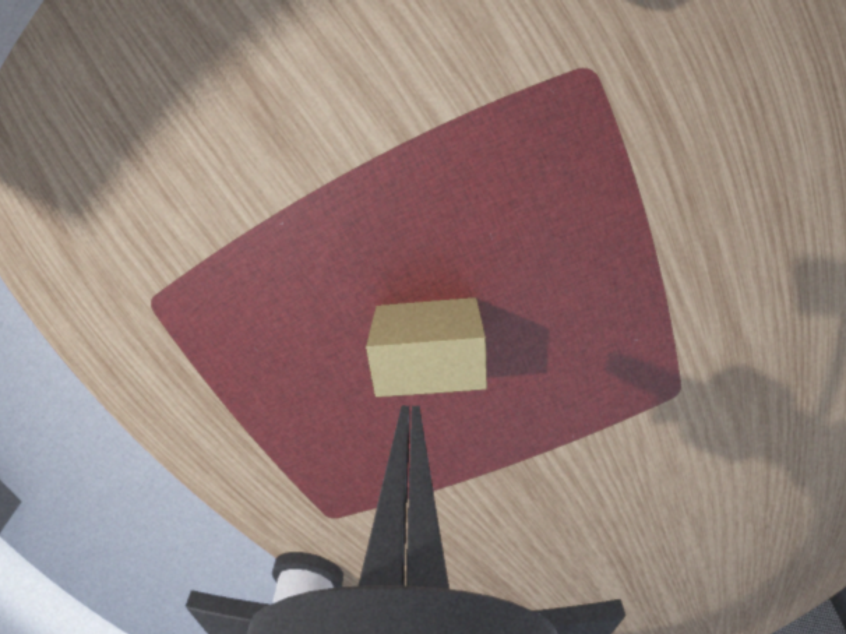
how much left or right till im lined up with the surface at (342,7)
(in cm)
4.4 cm left
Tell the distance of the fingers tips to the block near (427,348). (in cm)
9.1 cm
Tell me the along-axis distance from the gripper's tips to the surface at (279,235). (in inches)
5.8 in
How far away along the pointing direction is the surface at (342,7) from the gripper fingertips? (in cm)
14.4 cm
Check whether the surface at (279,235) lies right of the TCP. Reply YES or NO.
NO
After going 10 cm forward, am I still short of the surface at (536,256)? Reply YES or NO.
YES
